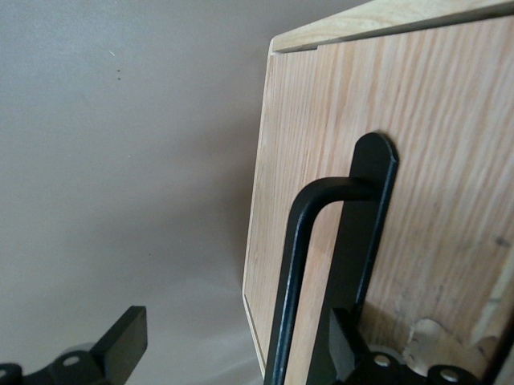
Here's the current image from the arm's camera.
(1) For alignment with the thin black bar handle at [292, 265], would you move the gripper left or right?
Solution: right
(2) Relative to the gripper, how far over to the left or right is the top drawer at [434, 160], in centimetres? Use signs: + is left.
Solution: -6.9
